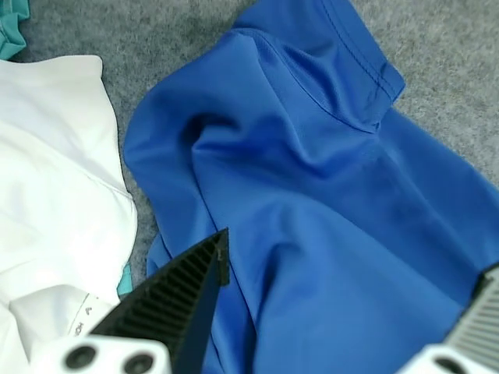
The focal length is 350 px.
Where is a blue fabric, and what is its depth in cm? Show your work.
Position in the image: (274, 140)
Endpoints: (183, 67), (409, 357)
Apparent size = sqrt((409 - 183)**2 + (357 - 67)**2) = 368 px
Real size ~ 22.9 cm
Depth = focal length * real size / apparent size = 350 * 22.9 / 368 = 21.8 cm
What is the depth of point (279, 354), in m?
0.225
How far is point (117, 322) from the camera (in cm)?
8.4
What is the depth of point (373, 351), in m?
0.225
